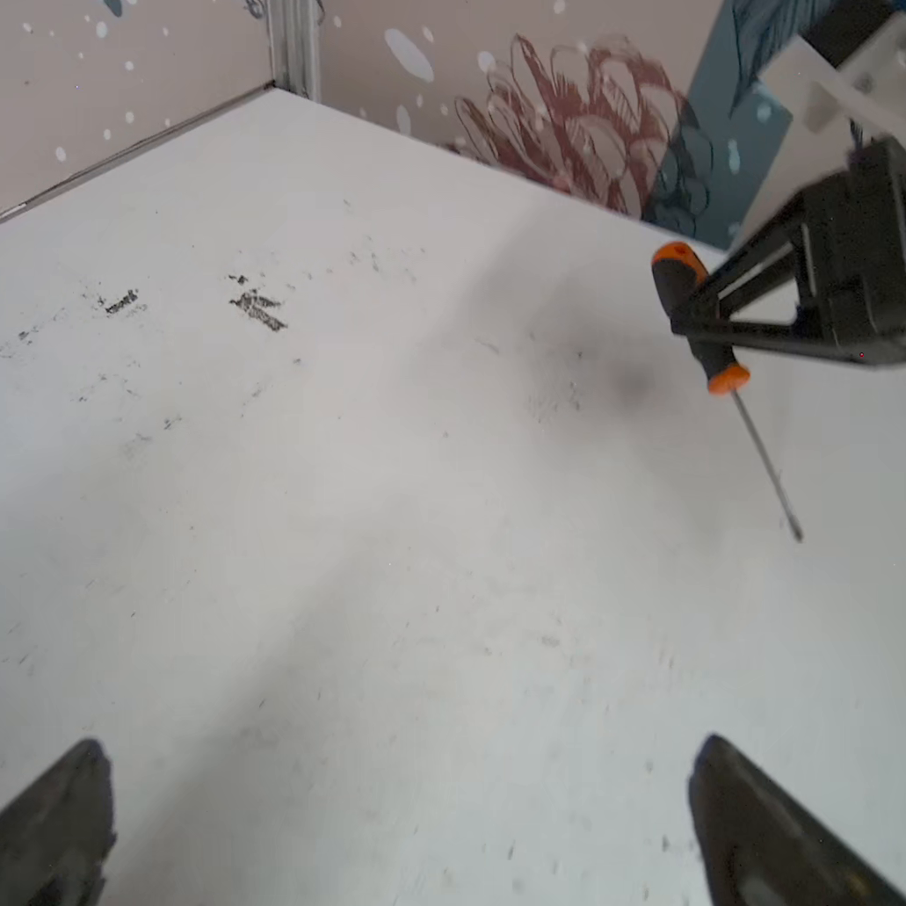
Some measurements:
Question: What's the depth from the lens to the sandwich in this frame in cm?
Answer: There isn't a sandwich in this view.

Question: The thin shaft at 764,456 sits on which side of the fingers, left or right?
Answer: Right, judging by the image.

